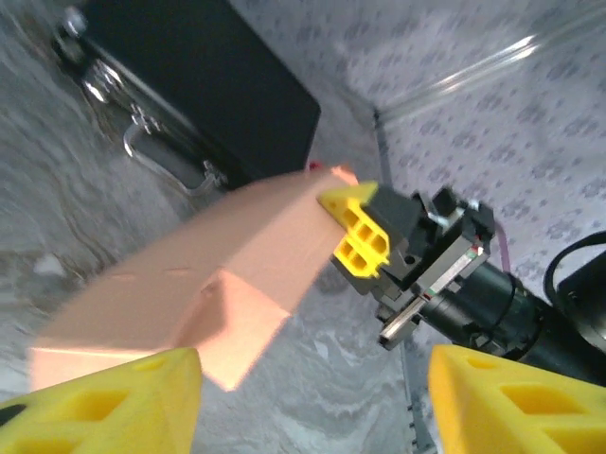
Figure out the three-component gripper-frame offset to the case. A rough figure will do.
left: 125 millimetres, then up: 42 millimetres, then forward: 366 millimetres
